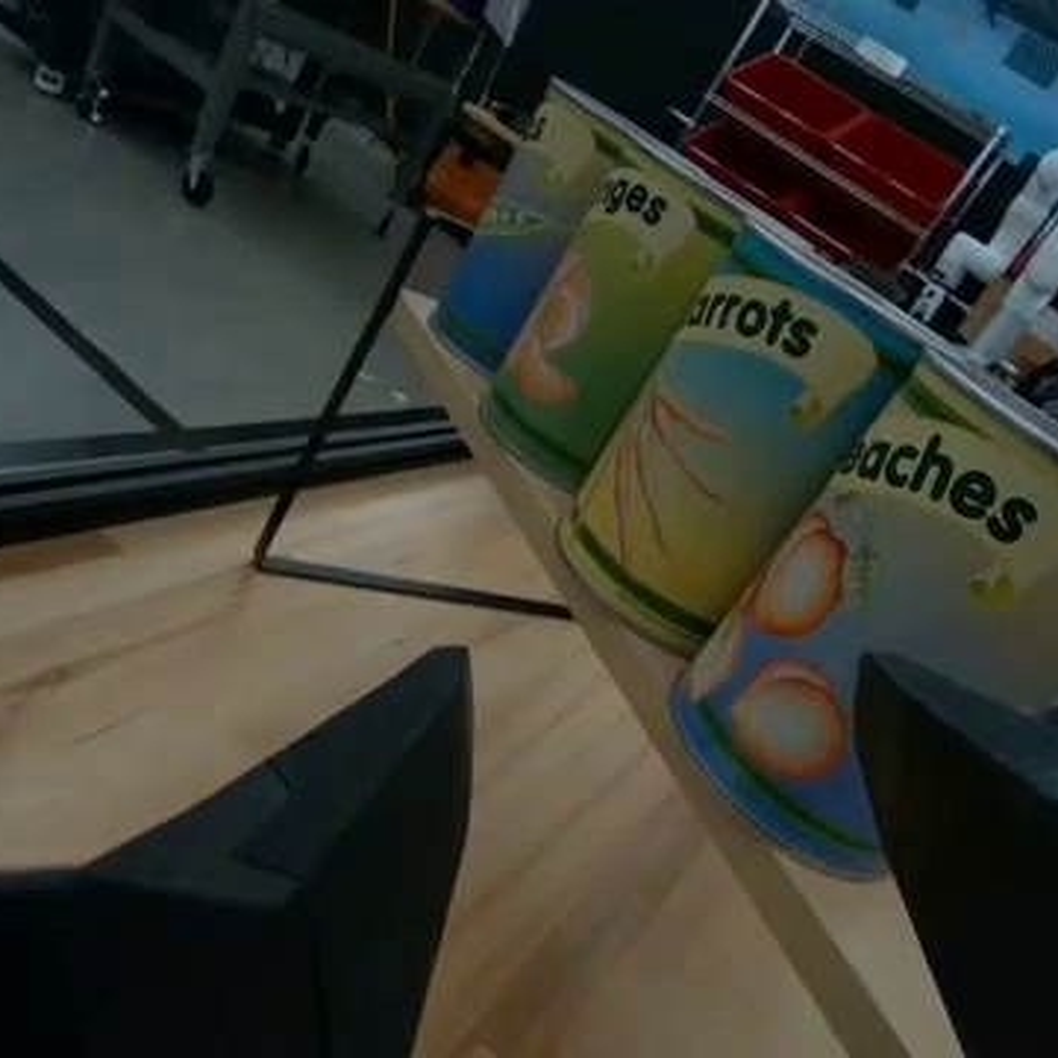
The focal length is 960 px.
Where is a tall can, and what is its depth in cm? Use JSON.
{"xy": [574, 148], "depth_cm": 32.4}
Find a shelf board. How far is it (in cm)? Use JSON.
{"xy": [836, 921], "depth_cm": 19.4}
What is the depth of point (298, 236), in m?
3.719
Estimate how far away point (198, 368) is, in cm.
242.0
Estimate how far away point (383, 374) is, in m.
2.998
